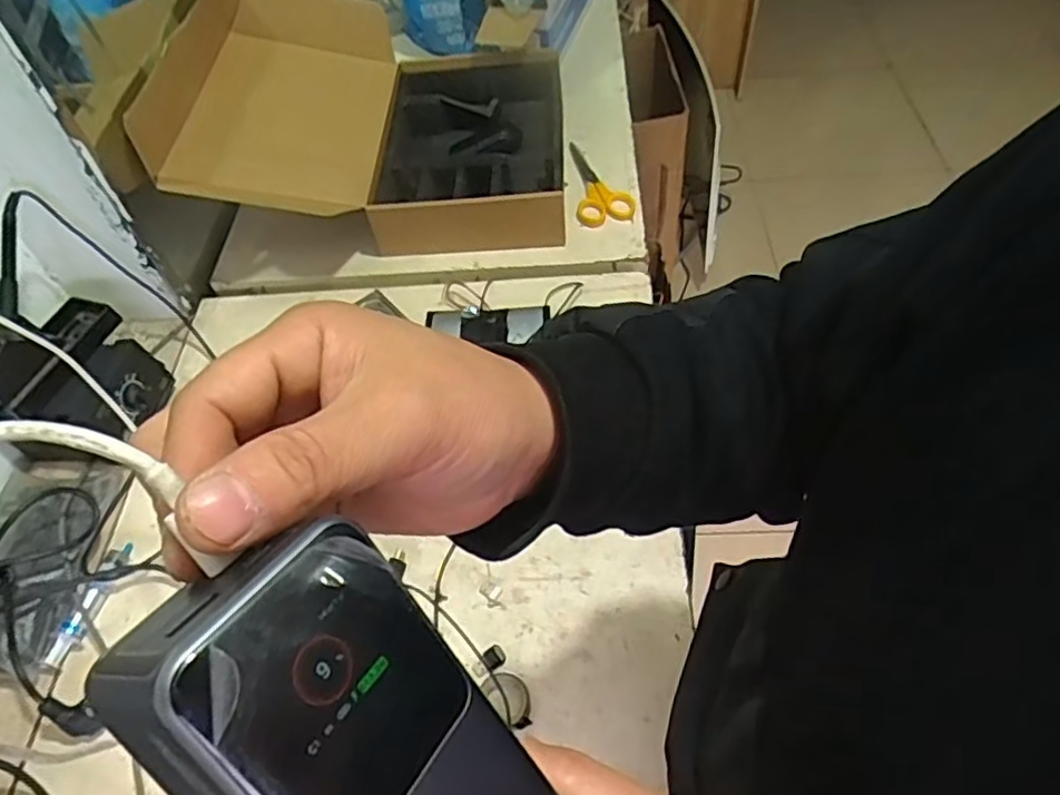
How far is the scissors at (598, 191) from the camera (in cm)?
104.8
